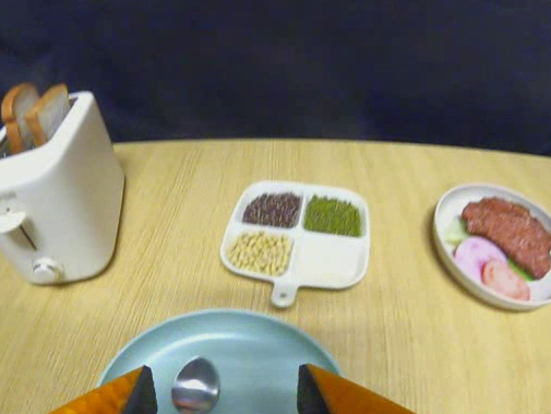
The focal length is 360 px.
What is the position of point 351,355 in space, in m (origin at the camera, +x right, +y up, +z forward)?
(0.073, -0.152, 0.295)

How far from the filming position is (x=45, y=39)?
56.8 centimetres

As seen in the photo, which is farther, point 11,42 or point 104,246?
point 11,42

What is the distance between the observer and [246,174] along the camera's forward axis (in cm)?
53.7

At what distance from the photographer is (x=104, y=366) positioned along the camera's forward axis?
274 mm

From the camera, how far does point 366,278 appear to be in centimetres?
36.9

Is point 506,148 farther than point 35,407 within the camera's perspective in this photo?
Yes

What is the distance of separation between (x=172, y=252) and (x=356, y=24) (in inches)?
19.67

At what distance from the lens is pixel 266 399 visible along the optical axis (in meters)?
0.25

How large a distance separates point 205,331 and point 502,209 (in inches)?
15.75

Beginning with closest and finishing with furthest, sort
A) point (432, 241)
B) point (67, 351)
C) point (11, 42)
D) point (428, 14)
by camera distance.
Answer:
point (67, 351) → point (432, 241) → point (428, 14) → point (11, 42)

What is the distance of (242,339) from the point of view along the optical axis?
296 mm

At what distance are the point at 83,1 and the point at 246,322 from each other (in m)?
0.69

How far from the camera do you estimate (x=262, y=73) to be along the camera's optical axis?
0.61 metres

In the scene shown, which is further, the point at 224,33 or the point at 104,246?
the point at 224,33

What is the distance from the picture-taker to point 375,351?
29.6 cm

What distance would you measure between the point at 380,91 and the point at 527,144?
359 millimetres

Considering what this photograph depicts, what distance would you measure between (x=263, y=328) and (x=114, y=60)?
63.6cm

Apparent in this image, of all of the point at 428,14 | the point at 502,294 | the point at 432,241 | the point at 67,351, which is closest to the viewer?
the point at 67,351

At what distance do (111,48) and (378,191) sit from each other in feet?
1.88

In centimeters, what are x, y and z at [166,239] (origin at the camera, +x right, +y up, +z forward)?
(-13.3, -4.6, 42.2)

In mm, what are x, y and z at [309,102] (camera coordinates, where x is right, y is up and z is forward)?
(67, 223, 639)

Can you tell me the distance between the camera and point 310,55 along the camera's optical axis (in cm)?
57.1
